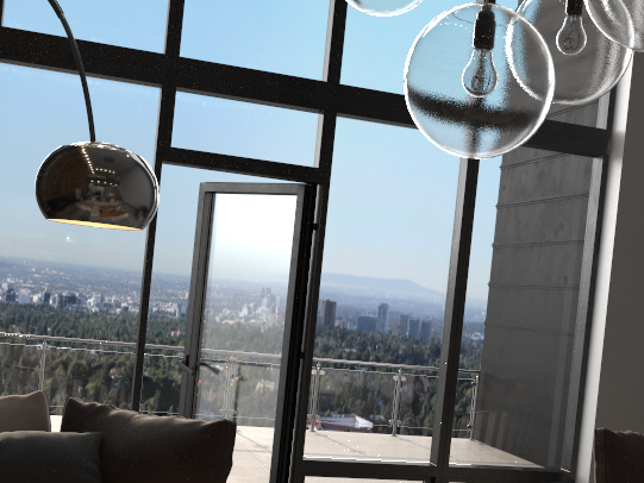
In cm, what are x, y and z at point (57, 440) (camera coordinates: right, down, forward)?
(-93, 71, 372)

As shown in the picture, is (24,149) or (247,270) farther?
(247,270)

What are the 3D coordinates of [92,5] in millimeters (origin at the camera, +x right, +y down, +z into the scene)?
(-1157, -1190, 5546)

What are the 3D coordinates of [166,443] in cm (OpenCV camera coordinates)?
(-56, 72, 374)

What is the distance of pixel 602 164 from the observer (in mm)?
6124

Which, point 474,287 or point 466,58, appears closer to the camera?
point 466,58

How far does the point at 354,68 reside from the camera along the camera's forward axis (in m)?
5.88

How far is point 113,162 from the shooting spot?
2760 millimetres

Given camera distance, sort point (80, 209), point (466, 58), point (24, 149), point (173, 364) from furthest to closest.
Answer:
point (173, 364) → point (24, 149) → point (80, 209) → point (466, 58)

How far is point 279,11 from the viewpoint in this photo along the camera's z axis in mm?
5784

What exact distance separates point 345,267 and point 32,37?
197 cm

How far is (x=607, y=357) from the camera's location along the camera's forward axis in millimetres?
5923

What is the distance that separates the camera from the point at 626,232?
5.97 meters

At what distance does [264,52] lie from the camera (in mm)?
5757

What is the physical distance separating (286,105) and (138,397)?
1730 millimetres

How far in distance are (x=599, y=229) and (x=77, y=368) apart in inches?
121

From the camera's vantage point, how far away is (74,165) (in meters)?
2.74

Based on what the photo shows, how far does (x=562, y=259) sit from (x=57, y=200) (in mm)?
4021

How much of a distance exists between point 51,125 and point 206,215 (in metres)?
1.13

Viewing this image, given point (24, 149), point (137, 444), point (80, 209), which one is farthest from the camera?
point (24, 149)

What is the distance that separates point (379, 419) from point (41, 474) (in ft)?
8.55

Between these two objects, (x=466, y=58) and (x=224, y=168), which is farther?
(x=224, y=168)

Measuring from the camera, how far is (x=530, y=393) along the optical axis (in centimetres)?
609
